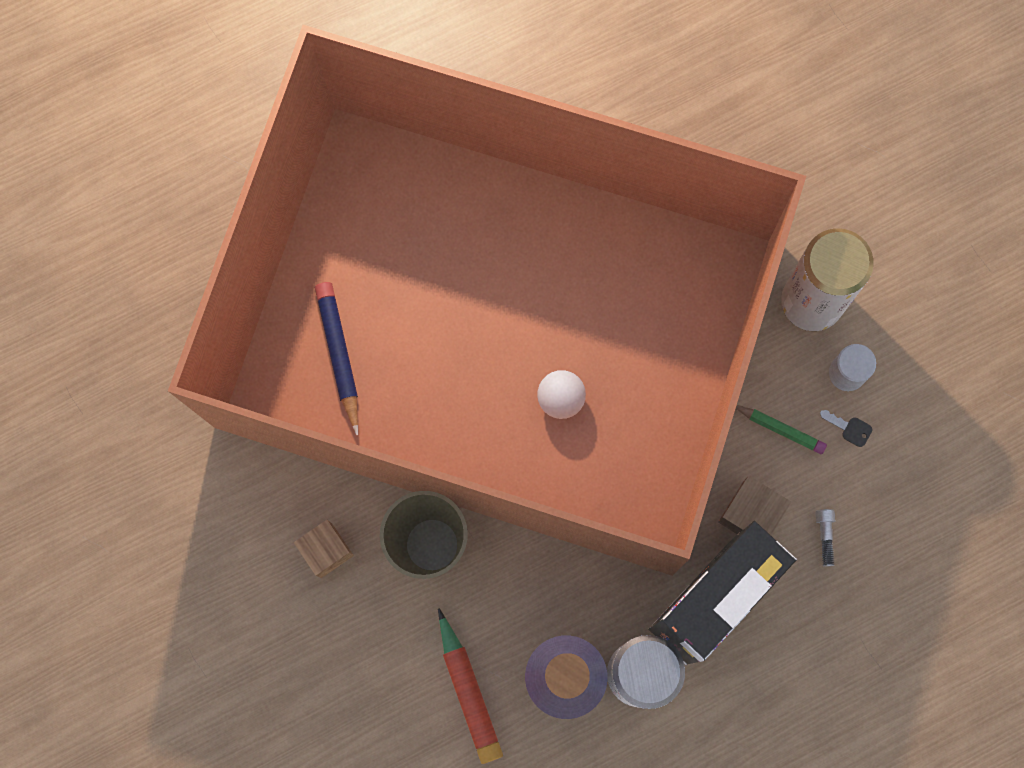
Give me the depth of the can seen at (646, 672).
approx. 119 cm

how far away is the cup seen at (423, 534) from the camera in this shot
approx. 135 cm

Distance of the bottle seen at (566, 677) from camera < 60 cm?
no

Estimate the camera's range to pixel (117, 688).
approx. 133 cm

